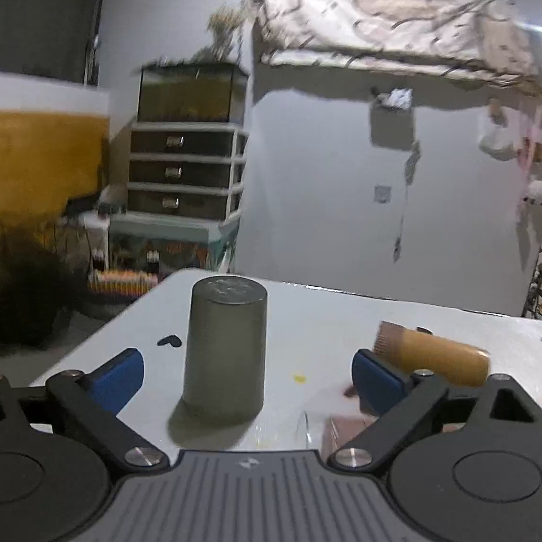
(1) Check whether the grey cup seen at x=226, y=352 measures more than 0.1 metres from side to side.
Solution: No.
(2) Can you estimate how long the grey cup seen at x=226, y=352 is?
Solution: 0.128 metres.
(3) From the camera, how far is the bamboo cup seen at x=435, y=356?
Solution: 0.280 metres.
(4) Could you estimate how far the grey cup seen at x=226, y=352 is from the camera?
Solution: 0.266 metres.
